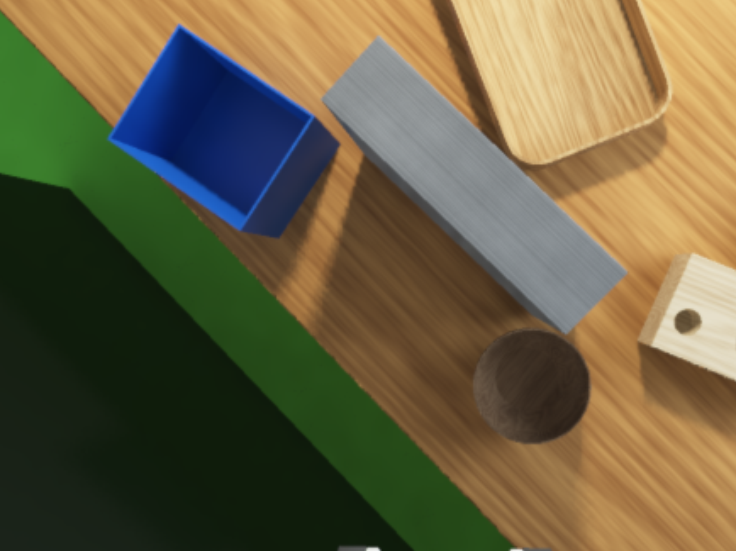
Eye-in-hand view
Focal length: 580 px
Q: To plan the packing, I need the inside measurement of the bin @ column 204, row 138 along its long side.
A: ~11 cm
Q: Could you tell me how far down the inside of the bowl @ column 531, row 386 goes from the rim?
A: ~4 cm
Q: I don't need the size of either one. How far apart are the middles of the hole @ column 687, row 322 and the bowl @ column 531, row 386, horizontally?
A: ~12 cm
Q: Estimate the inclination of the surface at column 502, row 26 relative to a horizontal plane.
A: ~0°
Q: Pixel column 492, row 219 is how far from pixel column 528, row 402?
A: ~20 cm
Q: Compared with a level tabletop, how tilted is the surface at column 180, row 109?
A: ~90°
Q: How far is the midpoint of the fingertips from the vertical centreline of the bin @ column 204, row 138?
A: ~23 cm
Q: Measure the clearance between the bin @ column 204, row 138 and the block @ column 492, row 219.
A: ~2 cm
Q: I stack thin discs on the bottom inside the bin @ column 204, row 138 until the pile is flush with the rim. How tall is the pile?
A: ~8 cm
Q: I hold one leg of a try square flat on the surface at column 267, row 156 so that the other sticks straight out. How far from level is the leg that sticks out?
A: ~90°
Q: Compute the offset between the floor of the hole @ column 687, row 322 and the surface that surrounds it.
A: ~2 cm
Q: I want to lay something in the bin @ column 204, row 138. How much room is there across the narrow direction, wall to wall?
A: ~9 cm
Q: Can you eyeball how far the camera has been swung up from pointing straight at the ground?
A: ~9°
